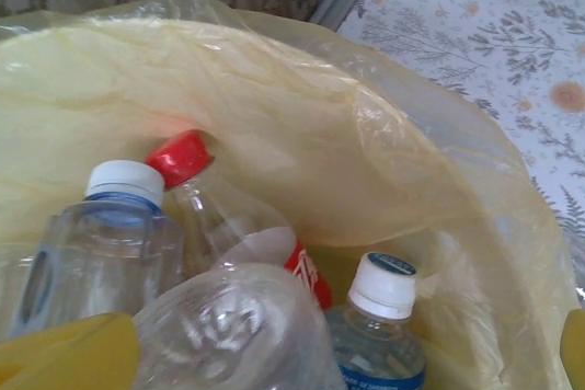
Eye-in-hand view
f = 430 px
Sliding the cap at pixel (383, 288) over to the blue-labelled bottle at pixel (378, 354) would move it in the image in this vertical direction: down.
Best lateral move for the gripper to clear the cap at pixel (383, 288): left.
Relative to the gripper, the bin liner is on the right.
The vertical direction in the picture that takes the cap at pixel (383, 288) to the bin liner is up.
